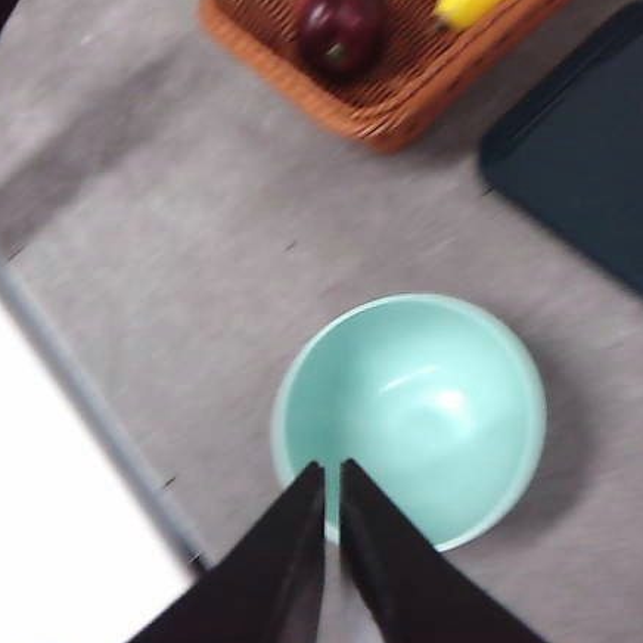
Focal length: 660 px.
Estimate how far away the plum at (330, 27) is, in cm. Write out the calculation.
True size: about 5.7 cm
Edges: (295, 27), (387, 27)
Size in pixels = 387 - 295 = 92 px
Depth = focal length * true size / size in pixels = 660 * 5.7 / 92 = 40.9 cm
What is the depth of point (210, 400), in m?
0.392
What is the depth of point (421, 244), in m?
0.395
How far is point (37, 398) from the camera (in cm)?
42.6
